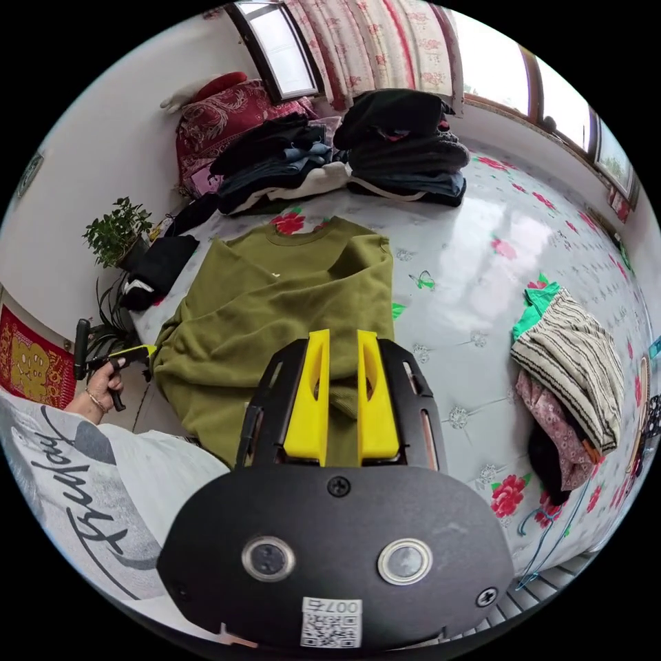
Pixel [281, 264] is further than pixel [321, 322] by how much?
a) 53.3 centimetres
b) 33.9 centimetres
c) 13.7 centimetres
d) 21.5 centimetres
c
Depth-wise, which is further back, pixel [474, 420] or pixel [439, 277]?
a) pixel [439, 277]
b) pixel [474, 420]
a
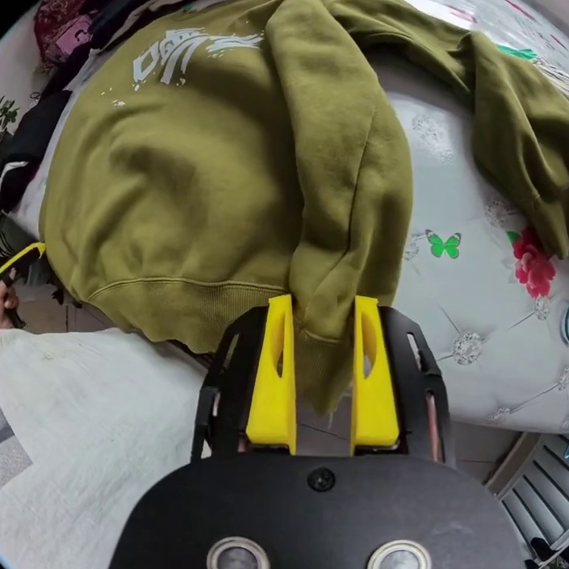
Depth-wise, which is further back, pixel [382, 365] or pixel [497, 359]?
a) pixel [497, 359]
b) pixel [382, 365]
a
